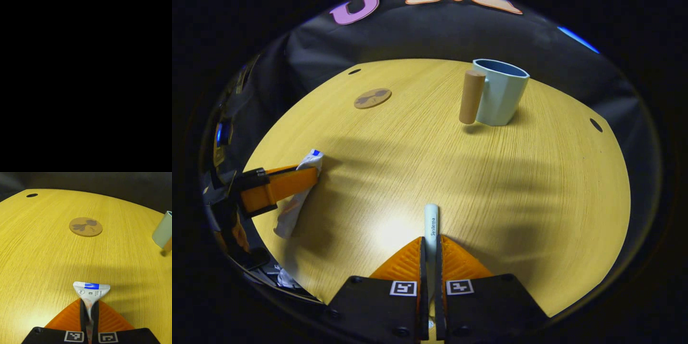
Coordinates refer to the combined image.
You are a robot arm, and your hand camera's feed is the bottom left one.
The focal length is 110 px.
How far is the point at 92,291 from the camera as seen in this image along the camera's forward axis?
14.3cm

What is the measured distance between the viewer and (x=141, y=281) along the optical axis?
187 mm

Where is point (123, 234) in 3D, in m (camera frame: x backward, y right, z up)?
(-0.276, 0.096, 0.071)

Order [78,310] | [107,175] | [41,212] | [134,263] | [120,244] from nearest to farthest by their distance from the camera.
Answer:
[78,310], [134,263], [120,244], [41,212], [107,175]

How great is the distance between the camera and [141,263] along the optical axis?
0.217 m

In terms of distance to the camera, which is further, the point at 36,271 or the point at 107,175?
the point at 107,175

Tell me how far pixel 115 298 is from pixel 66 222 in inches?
9.17

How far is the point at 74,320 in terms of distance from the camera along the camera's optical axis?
92mm

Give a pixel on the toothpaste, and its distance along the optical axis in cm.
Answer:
[91,292], 14.1 cm

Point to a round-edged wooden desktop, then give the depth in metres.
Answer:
(14,261), 0.178 metres

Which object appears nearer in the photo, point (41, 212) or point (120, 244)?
point (120, 244)

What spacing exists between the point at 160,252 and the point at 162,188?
1.383 ft

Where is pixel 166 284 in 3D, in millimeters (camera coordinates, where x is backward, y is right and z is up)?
(-186, 170, -64)

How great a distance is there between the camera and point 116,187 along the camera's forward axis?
421 mm

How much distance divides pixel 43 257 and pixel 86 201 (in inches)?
12.80

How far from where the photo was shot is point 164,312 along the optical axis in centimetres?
14.5

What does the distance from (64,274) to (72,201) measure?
0.333m

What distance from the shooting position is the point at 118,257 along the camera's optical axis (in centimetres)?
21.9

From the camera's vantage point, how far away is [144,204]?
1.527 feet
